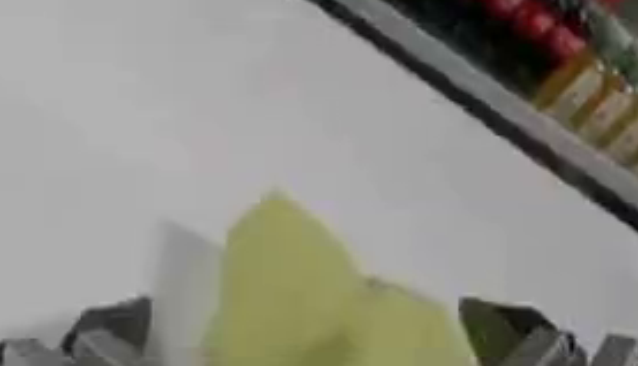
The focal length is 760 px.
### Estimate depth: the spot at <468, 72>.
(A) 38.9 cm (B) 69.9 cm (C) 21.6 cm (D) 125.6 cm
(D)

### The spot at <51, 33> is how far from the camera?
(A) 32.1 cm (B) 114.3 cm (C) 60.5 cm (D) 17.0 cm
(A)

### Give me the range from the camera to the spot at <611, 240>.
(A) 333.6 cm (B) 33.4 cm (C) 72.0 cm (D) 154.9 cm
(C)

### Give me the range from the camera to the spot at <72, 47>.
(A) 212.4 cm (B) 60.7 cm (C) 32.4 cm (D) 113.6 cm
(C)

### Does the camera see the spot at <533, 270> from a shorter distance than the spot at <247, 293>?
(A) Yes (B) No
(B)

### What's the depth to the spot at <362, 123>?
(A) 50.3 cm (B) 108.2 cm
(A)

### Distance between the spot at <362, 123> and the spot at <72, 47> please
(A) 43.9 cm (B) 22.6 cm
(B)

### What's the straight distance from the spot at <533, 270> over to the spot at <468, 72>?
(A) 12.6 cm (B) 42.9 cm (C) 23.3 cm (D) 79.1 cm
(D)

